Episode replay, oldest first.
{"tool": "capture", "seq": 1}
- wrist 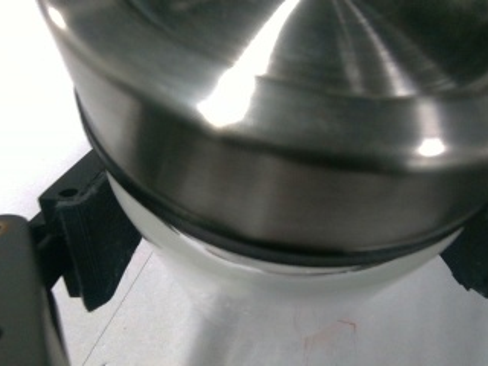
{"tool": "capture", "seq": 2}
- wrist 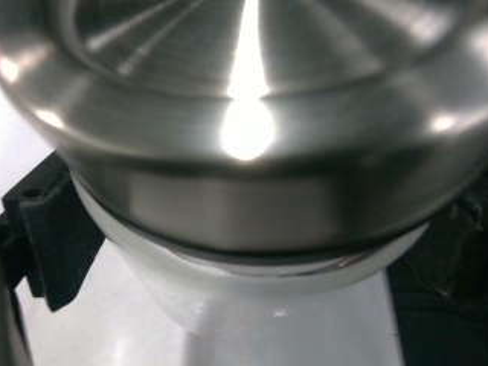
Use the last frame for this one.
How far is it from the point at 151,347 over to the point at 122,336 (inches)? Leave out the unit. 0.7
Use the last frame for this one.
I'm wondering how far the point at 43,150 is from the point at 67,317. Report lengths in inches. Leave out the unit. 4.8
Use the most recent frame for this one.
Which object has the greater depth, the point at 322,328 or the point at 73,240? point at 322,328
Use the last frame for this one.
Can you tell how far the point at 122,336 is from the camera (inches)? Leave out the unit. 6.7
